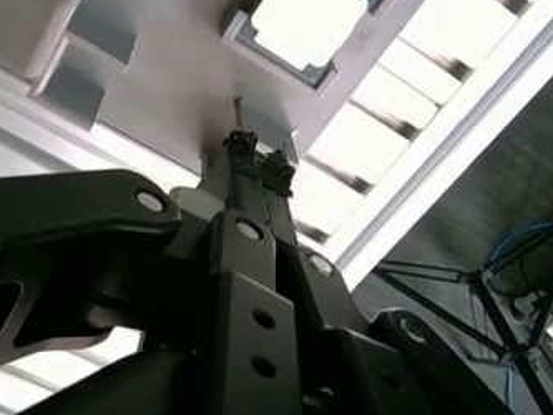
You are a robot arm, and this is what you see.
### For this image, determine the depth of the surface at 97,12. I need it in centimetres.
31.2

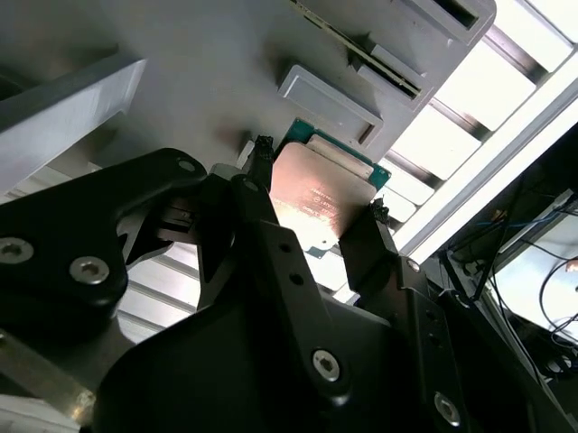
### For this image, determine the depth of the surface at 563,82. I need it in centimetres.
19.6

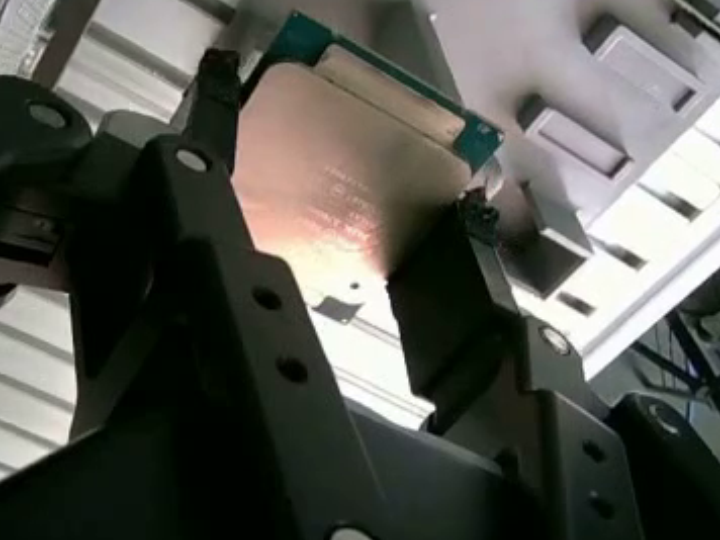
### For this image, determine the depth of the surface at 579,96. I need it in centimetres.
39.4

